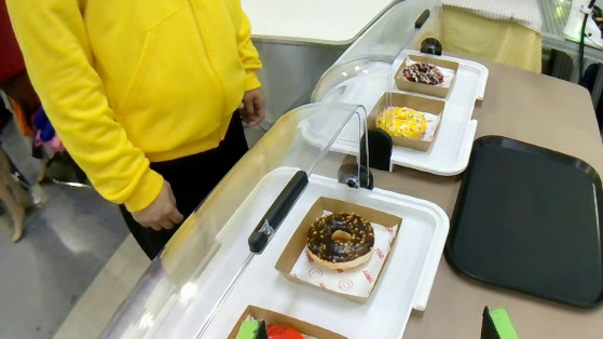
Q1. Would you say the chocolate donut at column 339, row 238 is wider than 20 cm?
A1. no

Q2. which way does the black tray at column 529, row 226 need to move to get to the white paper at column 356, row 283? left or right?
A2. left

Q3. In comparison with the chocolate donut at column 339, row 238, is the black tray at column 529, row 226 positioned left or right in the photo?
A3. right

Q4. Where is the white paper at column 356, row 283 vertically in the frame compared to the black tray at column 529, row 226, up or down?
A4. down

